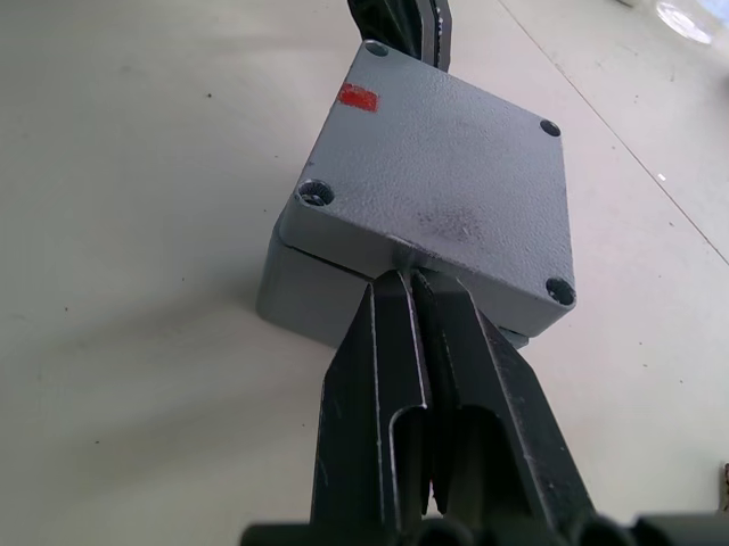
Tell me the distance from the viewpoint to the spot at pixel 563,107. Answer in cm. A rough figure will do. Tell me briefly.
It's 31 cm away.

Tell me the distance from the viewpoint to the spot at pixel 534,226. Answer in cm. A rough figure will do. Tell me briefly.
It's 11 cm away.

Tell me the distance from the viewpoint to the spot at pixel 538,413. Answer in cm. A rough figure will do. Tell me briefly.
It's 6 cm away.

Tell me the distance from the viewpoint to the spot at pixel 124,69. Answer in cm. A rough figure will do. Tell me briefly.
It's 20 cm away.

Tell me the distance from the viewpoint to the spot at pixel 344,366. Answer in cm. A rough figure will do. Tell me briefly.
It's 7 cm away.

